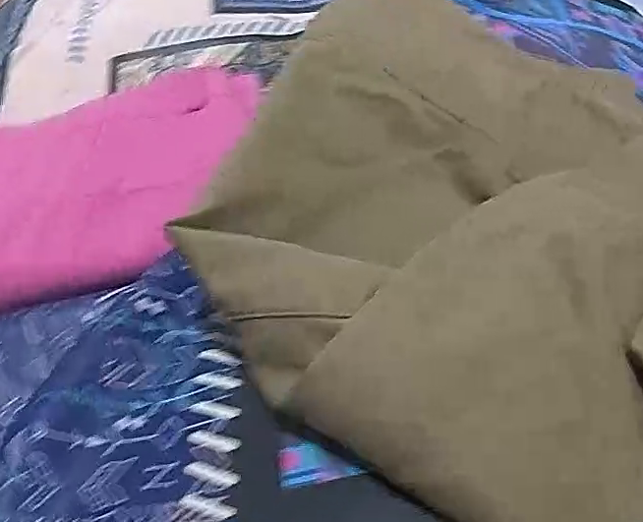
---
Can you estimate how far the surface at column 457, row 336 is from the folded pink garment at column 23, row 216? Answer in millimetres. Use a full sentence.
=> The Euclidean distance from the folded pink garment at column 23, row 216 to the surface at column 457, row 336 measures 206 mm.
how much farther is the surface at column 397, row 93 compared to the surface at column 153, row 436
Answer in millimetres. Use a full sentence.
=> The distance from the camera to the surface at column 397, row 93 exceeds that to the surface at column 153, row 436 by 34 mm.
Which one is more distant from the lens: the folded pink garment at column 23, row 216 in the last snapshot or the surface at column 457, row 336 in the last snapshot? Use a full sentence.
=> In terms of distance to the camera, between the folded pink garment at column 23, row 216 in the last snapshot and the surface at column 457, row 336 in the last snapshot the larger belongs to the folded pink garment at column 23, row 216 in the last snapshot.
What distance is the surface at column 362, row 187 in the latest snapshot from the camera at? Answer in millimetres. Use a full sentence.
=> The distance between the lens and the surface at column 362, row 187 in the latest snapshot is 176 mm.
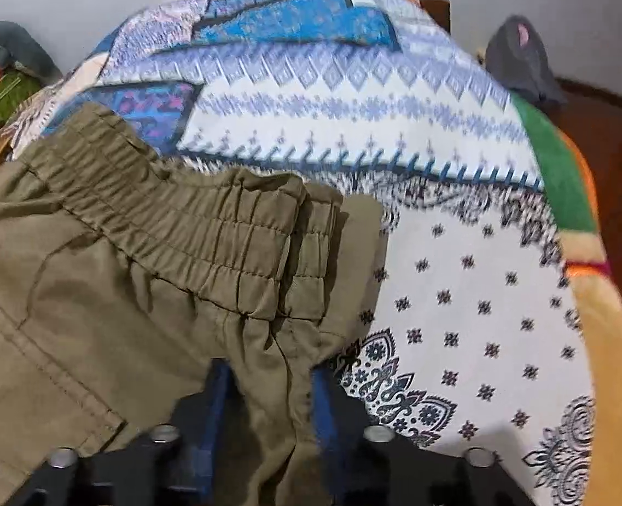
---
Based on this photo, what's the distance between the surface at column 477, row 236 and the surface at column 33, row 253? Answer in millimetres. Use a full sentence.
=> The surface at column 33, row 253 lies at a distance from the surface at column 477, row 236 of about 215 mm.
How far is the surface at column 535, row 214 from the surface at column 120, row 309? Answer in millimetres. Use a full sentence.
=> The direct distance between the surface at column 535, row 214 and the surface at column 120, row 309 works out to 211 mm.
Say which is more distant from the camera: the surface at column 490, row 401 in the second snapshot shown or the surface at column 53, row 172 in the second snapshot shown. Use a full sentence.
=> For the surface at column 490, row 401 in the second snapshot shown versus the surface at column 53, row 172 in the second snapshot shown, the deeper object is the surface at column 53, row 172 in the second snapshot shown.
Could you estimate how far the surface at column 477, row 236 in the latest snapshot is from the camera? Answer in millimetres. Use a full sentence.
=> The surface at column 477, row 236 in the latest snapshot sits 154 mm from the camera.
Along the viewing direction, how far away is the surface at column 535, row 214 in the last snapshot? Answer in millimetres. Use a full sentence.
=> In camera coordinates, the surface at column 535, row 214 in the last snapshot has a depth of 156 mm.
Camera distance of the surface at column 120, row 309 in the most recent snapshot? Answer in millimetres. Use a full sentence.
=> The depth at the surface at column 120, row 309 in the most recent snapshot is 122 mm.
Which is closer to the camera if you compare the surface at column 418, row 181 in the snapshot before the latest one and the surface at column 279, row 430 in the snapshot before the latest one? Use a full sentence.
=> Between the surface at column 418, row 181 in the snapshot before the latest one and the surface at column 279, row 430 in the snapshot before the latest one, the one that comes first in depth is the surface at column 279, row 430 in the snapshot before the latest one.
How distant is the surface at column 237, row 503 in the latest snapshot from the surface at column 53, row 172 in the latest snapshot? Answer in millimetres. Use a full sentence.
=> From the surface at column 53, row 172 in the latest snapshot to the surface at column 237, row 503 in the latest snapshot it is 178 mm.
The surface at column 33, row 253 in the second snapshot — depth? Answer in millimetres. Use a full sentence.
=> From the lens, the surface at column 33, row 253 in the second snapshot is about 120 mm away.
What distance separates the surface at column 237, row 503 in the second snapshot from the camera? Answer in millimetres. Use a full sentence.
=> Relative to the camera, the surface at column 237, row 503 in the second snapshot sits at a depth of 87 mm.
